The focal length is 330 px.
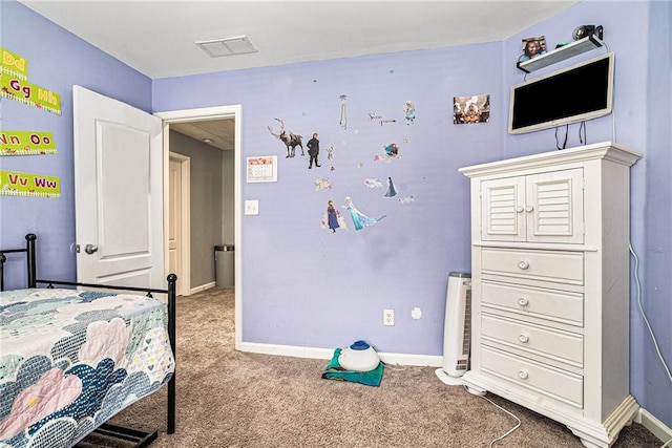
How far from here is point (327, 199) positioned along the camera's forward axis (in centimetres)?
260

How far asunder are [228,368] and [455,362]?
5.21 ft

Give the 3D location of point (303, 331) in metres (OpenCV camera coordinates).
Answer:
(-0.26, 0.85, 2.65)

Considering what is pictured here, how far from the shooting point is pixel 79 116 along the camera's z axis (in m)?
2.16

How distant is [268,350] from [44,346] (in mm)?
1797

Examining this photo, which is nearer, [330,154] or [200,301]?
[330,154]

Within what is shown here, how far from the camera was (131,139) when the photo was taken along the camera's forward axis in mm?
2541

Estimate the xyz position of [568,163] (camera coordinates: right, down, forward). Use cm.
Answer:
(112, -29, 161)

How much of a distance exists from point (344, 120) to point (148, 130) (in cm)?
160

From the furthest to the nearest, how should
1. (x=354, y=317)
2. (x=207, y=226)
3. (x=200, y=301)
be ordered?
(x=207, y=226) > (x=200, y=301) > (x=354, y=317)

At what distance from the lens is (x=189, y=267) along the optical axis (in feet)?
15.5

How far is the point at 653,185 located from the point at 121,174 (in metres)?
3.27

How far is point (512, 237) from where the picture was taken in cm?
184

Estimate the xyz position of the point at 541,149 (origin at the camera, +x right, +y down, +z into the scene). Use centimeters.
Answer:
(133, -48, 216)

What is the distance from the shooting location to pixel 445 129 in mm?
2426

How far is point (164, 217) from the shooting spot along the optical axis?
115 inches

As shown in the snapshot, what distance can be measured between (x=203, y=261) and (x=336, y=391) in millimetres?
3679

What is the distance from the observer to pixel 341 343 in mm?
2588

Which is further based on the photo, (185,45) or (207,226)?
(207,226)

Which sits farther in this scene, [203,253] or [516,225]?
[203,253]

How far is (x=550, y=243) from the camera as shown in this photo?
1.68 m

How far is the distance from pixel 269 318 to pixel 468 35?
8.39 ft

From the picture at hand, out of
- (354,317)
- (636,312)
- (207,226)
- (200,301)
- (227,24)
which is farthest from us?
(207,226)
